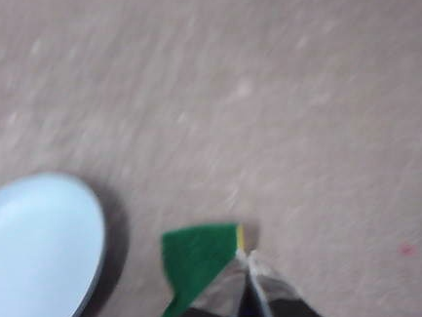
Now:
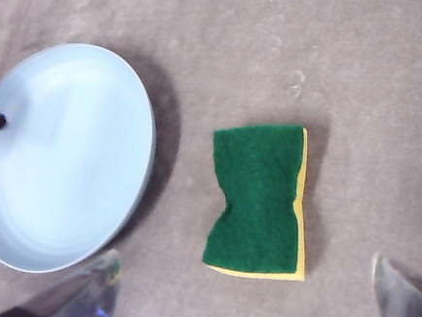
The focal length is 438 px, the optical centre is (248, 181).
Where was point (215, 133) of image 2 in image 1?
[163, 236]
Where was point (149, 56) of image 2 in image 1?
[104, 182]
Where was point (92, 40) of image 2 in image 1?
[52, 170]
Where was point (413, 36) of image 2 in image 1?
[317, 158]
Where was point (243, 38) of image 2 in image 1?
[185, 164]
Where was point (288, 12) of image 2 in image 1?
[222, 144]
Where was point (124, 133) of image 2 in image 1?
[77, 246]
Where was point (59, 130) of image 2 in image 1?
[13, 248]
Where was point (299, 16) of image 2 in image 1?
[230, 147]
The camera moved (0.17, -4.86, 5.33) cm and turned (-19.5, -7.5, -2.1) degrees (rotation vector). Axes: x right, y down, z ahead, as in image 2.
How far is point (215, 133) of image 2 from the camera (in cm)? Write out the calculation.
Match in image 1: (163, 236)
Lens distortion: small
Corrected for the turn = (163, 236) rotated by (19.5, 7.5, 2.1) degrees = (222, 83)
Shift in y = 83 - 133 = -50 px
Pixels from centre = 83 - 181 = -98 px
Depth = (focal length * move down - pixels from centre * move ahead) / shift = (438 * (-4.86) - (-98) * 5.33) / (-50) = (-2128.68 - (-522.34)) / (-50) = -1606.34 / (-50) = 32.1 cm
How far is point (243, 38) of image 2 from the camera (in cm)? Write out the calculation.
Match in image 1: (185, 164)
Lens distortion: small
Corrected for the turn = (185, 164) rotated by (19.5, 7.5, 2.1) degrees = (244, 6)
Shift in y = 6 - 38 = -32 px
Pixels from centre = 6 - 181 = -175 px
Depth = (focal length * move down - pixels from centre * move ahead) / shift = (438 * (-4.86) - (-175) * 5.33) / (-32) = (-2128.68 - (-932.75)) / (-32) = -1195.93 / (-32) = 37.4 cm
